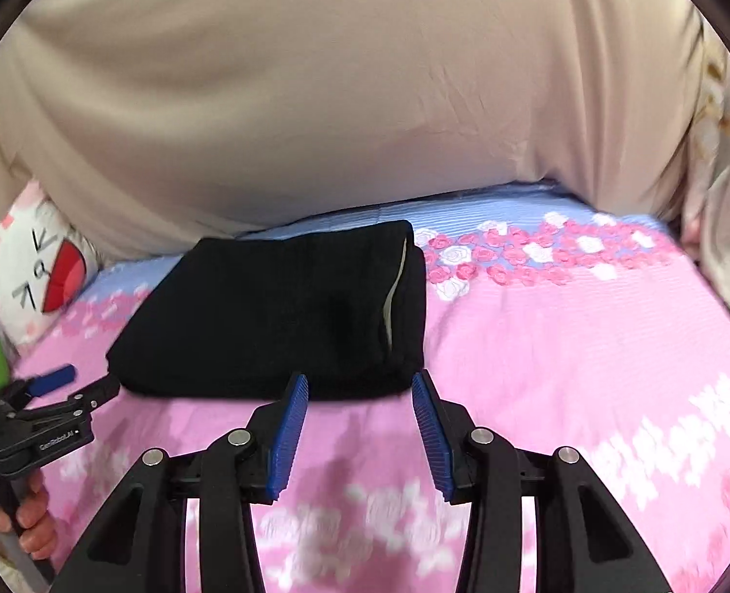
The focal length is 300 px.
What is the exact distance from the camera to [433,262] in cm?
33.4

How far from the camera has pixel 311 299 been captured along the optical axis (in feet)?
0.796

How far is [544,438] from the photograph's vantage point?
15.9cm

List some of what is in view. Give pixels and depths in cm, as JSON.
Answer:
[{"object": "beige curtain", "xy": [310, 100], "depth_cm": 26.8}, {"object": "bed", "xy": [576, 367], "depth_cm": 19.4}]

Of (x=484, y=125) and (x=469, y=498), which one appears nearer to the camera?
(x=469, y=498)

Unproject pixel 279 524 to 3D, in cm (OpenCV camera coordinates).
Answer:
(-5.3, 14.2, 14.4)

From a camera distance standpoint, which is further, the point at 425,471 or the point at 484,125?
the point at 484,125

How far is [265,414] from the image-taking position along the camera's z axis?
0.294ft

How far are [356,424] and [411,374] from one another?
0.177ft

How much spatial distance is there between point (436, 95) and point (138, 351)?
0.403 meters

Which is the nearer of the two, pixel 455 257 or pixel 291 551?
pixel 291 551

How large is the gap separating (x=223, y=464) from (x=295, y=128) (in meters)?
0.326

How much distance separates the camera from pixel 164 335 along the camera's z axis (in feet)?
0.801

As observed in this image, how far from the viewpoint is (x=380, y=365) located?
0.184m

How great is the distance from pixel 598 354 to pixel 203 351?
335 millimetres

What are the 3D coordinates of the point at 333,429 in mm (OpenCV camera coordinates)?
(-22, 95, 199)

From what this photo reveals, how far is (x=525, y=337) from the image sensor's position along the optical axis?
23.0 cm

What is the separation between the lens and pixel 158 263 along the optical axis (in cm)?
51.0
